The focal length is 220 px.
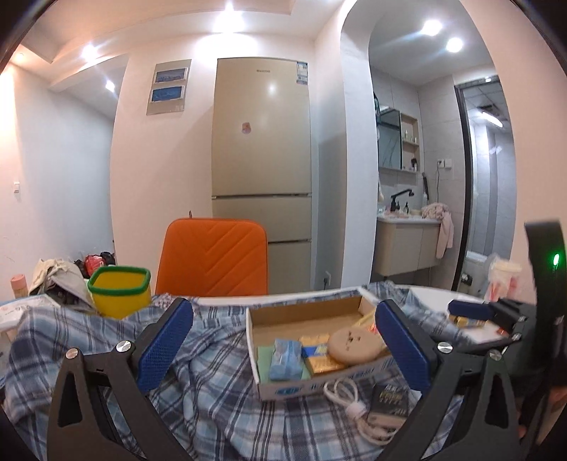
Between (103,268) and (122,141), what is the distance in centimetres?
149.4

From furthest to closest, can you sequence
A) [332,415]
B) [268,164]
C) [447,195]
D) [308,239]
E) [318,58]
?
[447,195]
[318,58]
[308,239]
[268,164]
[332,415]

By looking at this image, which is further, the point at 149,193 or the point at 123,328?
the point at 149,193

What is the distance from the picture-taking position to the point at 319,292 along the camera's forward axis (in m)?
0.55

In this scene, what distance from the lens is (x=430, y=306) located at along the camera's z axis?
42.6cm

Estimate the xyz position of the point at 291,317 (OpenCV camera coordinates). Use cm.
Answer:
(1.7, 15.5, 39.9)

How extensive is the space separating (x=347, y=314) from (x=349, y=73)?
147.5 centimetres

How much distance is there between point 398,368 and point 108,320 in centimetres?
42.3

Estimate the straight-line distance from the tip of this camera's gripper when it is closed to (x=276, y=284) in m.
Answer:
1.09

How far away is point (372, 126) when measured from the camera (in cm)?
122.3

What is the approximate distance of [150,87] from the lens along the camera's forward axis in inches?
47.52

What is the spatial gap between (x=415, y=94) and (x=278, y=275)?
7.907 ft

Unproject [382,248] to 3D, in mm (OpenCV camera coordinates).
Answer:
(729, 83, 1477)

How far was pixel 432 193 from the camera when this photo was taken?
181.3cm

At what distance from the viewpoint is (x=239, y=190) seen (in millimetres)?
1062

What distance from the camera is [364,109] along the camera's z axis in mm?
1189

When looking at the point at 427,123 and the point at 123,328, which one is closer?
the point at 123,328

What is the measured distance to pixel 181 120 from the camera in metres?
1.34

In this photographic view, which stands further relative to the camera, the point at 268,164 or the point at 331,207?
the point at 331,207

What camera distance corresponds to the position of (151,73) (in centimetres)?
117.4

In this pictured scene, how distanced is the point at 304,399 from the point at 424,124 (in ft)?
8.45

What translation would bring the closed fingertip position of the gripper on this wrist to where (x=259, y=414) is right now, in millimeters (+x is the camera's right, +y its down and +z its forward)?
(-27, 177, 65)

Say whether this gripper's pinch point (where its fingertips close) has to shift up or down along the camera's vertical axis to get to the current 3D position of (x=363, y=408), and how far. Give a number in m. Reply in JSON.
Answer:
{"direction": "down", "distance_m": 0.164}

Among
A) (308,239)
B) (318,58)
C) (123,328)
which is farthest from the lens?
(318,58)

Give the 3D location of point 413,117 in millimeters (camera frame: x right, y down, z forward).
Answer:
(1345, -1227, 1693)

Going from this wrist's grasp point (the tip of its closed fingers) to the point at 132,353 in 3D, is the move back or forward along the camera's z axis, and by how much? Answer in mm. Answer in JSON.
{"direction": "back", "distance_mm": 70}

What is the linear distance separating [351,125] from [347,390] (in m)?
1.37
